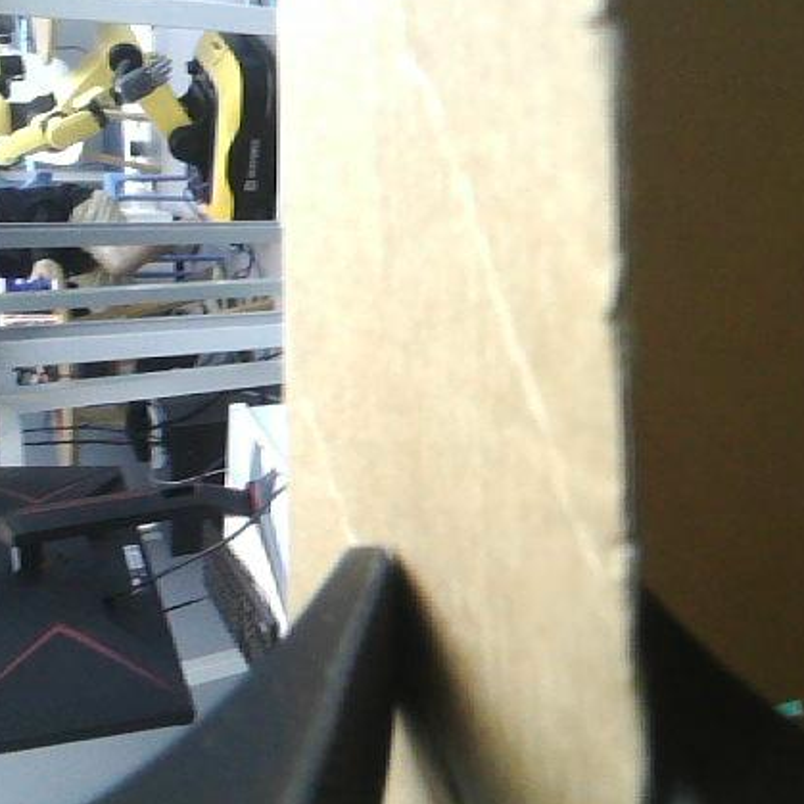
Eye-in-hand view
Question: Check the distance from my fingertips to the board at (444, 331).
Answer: Around 4.4 centimetres, I'd say.

